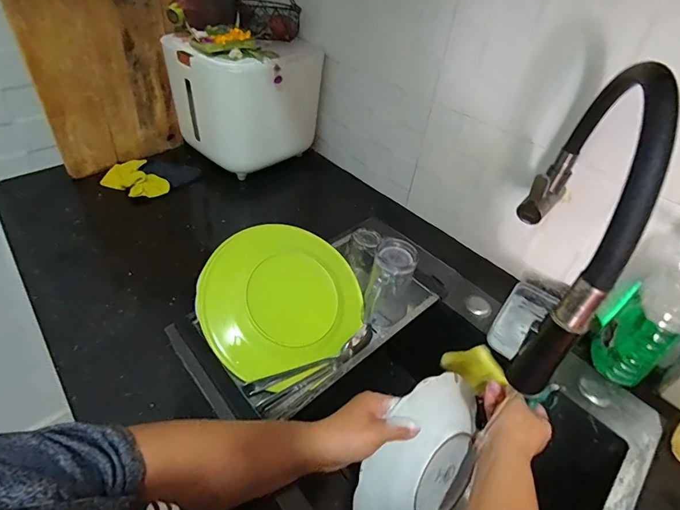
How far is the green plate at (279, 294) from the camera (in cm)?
56.2
